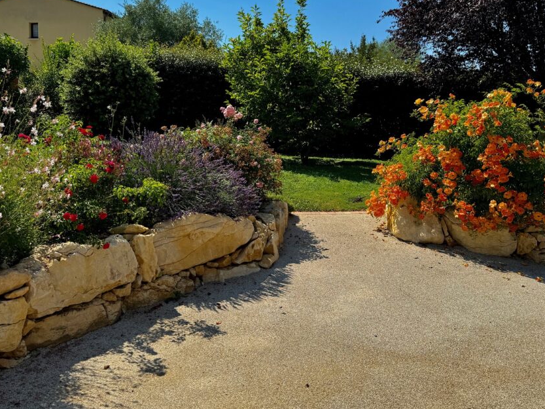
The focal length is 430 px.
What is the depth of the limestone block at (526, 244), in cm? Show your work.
Edge pixels: (523, 232), (523, 255)
True size ≈ 24.9 cm
Size in the image = 255 - 232 = 23 px
Distance from the camera = focal length × true size / size in the image = 430 × 24.9 / 23 = 465.5 cm
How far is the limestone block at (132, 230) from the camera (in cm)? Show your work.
Edge pixels: (110, 229), (149, 229)
True size ≈ 31.2 cm
Size in the image = 149 - 110 = 39 px
Distance from the camera = focal length × true size / size in the image = 430 × 31.2 / 39 = 344.0 cm
